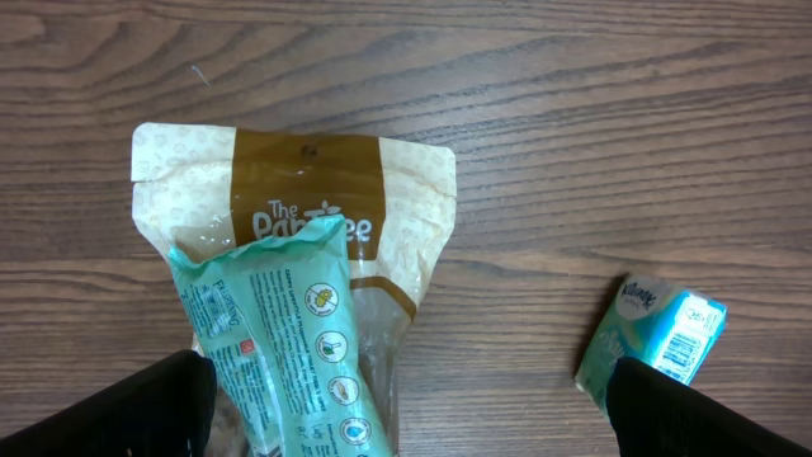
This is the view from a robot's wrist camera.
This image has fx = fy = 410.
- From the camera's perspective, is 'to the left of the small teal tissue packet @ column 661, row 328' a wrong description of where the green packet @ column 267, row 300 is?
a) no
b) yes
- a) no
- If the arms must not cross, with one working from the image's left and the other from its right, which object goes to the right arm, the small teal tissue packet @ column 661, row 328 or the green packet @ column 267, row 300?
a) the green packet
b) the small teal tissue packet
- b) the small teal tissue packet
